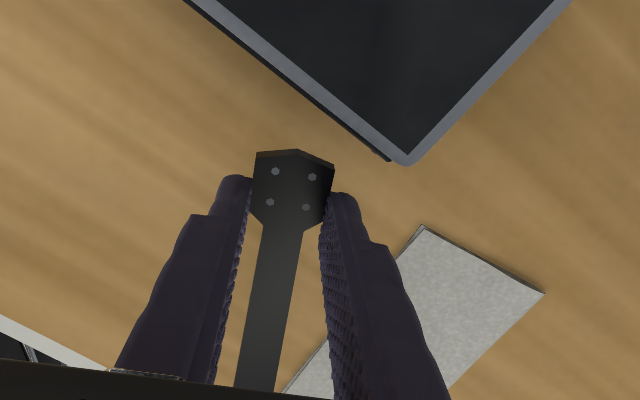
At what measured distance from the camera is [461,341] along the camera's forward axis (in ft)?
1.033

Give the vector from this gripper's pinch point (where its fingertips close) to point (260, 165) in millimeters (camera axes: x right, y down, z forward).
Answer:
(-9, -18, -13)

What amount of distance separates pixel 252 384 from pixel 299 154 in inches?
4.58

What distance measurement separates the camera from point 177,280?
0.120 metres

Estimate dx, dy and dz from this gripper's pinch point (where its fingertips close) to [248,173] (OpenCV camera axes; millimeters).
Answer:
(-22, -18, 54)

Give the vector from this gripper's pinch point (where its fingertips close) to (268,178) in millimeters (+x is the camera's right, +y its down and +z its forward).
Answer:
(-6, -13, -10)

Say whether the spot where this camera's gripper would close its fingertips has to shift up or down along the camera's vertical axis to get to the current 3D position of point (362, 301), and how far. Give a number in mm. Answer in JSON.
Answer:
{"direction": "down", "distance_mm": 20}

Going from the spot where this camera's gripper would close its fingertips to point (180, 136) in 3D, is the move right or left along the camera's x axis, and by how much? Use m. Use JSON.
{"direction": "left", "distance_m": 0.053}

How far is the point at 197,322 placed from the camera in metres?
0.106

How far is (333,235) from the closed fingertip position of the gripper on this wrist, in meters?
0.041

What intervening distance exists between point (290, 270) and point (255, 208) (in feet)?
0.104

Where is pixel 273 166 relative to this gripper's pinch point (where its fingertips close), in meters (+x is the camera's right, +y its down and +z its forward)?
(-0.004, -0.017, -0.012)

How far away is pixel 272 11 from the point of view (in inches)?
6.38

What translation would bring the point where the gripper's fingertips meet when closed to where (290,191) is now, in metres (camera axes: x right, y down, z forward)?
(0.002, -0.008, -0.007)

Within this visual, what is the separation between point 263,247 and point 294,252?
0.013 m

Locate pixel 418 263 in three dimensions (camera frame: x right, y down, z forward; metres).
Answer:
(0.054, 0.035, 0.287)

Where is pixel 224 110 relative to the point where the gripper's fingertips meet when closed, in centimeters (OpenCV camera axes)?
(-3.1, -4.7, 3.9)

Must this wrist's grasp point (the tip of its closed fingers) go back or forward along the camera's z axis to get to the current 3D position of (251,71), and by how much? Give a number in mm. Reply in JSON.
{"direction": "forward", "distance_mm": 32}

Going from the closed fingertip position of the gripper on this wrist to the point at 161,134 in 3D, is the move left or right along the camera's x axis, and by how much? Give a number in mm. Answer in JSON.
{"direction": "left", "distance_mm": 62}

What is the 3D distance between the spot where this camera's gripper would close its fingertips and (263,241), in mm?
15
